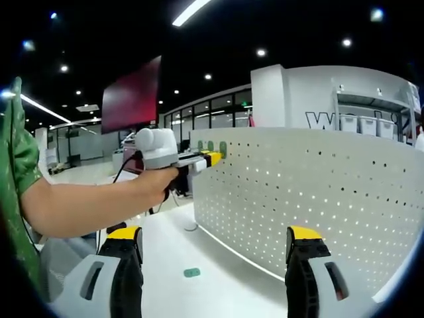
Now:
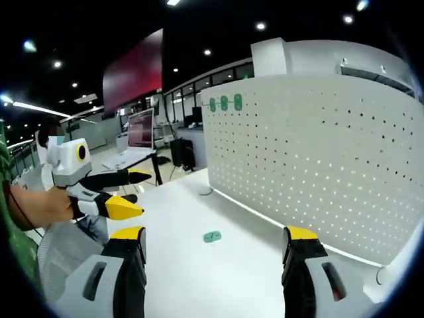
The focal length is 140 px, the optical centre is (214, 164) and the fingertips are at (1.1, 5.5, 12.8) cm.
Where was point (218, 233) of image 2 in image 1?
[197, 270]
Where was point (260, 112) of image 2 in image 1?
[245, 163]
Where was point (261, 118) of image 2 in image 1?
[248, 168]
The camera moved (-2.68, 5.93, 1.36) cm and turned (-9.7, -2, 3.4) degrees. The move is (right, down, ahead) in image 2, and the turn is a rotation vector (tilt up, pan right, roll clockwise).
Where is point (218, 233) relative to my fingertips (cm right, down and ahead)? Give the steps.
Same point in image 1: (197, 270)
Lens distortion: too large to triangulate
Depth by eye ≈ 32.4 cm
Right of the camera ≈ 0.9 cm
Down from the camera ≈ 17.6 cm
From the fingertips = (right, down, depth) − fingertips = (0.9, 17.6, 32.4) − (1.1, 5.5, 12.8) = (-0.2, 12.1, 19.6) cm
Between the fingers? no
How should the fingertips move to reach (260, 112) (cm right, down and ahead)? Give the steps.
Same point in image 1: (245, 163)
Lens distortion: too large to triangulate
Depth by eye ≈ 28.7 cm
Right of the camera ≈ 10.2 cm
Down from the camera ≈ -11.4 cm
From the fingertips = (right, down, depth) − fingertips = (10.2, -11.4, 28.7) − (1.1, 5.5, 12.8) = (9.1, -16.9, 15.9) cm
Between the fingers? no
